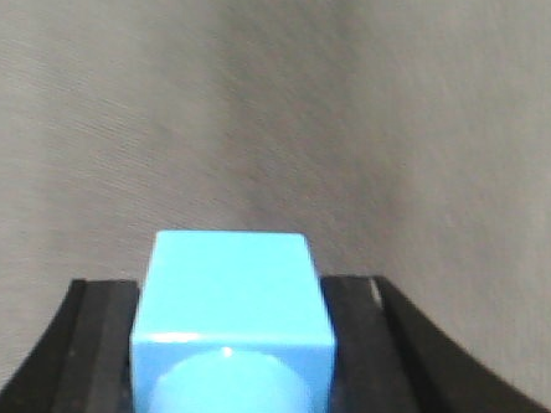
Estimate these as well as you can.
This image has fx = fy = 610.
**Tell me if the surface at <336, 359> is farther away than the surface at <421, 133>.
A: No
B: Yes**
A

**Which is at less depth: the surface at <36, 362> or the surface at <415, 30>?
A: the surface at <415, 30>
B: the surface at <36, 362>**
B

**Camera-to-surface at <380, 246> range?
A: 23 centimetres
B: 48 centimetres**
A

